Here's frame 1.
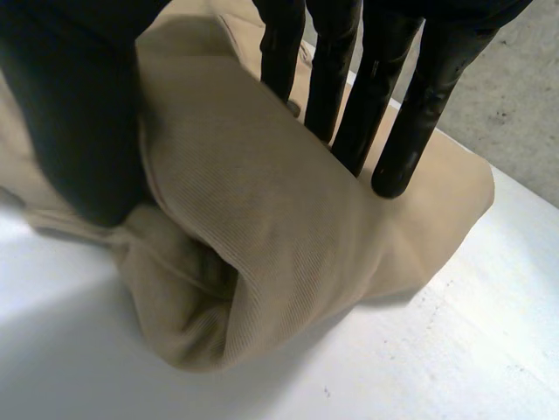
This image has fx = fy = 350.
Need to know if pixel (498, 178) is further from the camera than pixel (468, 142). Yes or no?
no
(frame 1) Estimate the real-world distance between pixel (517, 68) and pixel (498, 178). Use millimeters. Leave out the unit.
198
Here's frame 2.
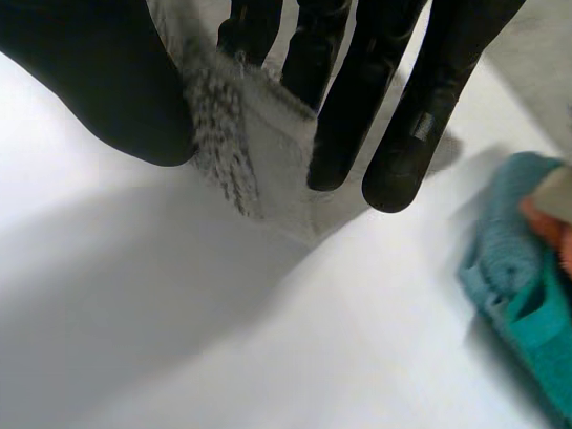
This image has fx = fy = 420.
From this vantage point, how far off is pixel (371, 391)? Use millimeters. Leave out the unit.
223
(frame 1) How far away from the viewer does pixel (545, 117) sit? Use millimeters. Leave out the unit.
561
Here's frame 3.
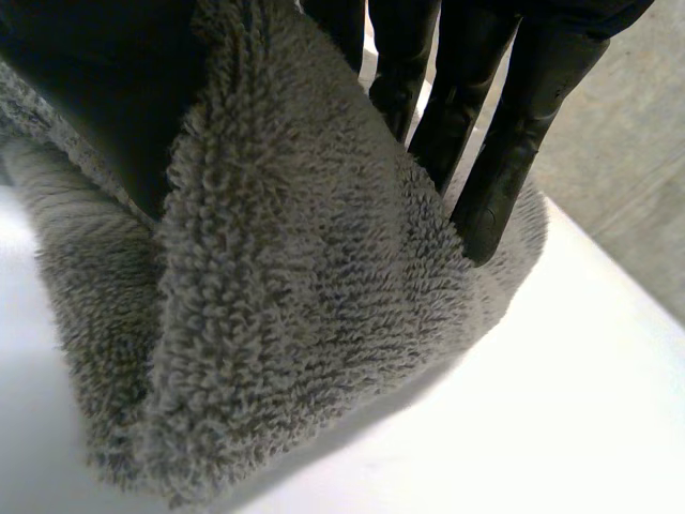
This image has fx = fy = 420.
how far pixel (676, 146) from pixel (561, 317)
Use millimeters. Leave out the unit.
435
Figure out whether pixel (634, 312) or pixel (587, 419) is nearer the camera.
pixel (587, 419)
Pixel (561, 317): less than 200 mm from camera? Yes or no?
no
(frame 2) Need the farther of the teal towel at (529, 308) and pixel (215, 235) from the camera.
teal towel at (529, 308)
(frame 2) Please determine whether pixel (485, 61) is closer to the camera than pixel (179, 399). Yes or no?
no
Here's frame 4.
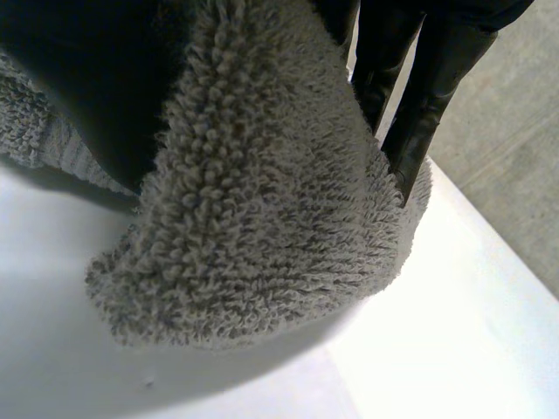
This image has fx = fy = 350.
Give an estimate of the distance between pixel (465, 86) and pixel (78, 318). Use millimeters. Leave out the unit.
702
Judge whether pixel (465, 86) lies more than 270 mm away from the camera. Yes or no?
yes
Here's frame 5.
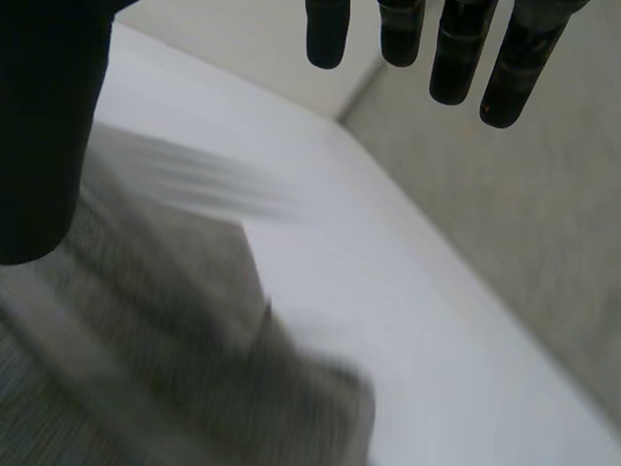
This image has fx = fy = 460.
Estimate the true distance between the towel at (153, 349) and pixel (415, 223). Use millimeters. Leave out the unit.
585
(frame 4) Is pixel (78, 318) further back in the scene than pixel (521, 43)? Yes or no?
no
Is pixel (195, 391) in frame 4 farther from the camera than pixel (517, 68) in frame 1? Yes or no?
no
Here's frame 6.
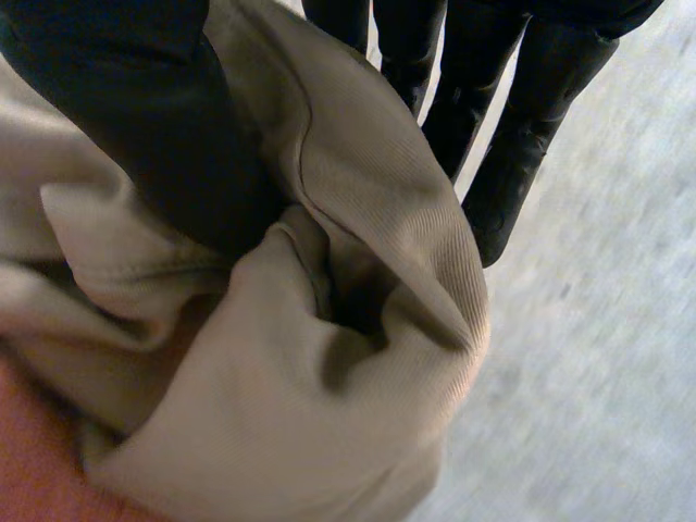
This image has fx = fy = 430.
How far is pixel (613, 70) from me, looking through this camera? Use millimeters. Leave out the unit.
476
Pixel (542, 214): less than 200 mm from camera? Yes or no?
no
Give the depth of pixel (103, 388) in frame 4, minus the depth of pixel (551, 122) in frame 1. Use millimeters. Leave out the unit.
-468
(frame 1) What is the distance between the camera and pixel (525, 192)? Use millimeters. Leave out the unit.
542
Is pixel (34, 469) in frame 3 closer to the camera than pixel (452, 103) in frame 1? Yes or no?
yes
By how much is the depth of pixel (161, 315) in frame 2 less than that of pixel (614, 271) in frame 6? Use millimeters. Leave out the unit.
281
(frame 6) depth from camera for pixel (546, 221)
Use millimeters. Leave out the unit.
471
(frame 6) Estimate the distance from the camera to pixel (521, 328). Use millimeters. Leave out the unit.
466
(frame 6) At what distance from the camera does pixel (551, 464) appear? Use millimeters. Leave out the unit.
454
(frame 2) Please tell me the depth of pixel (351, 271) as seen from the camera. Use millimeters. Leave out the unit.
255
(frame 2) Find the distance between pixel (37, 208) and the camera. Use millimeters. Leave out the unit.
169
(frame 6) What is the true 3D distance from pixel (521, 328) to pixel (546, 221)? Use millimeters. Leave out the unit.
121
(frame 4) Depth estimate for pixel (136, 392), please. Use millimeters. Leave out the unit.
94
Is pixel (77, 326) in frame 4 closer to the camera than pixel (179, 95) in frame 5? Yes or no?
yes
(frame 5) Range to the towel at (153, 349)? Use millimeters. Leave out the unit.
243
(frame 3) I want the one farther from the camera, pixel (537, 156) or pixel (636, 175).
pixel (537, 156)
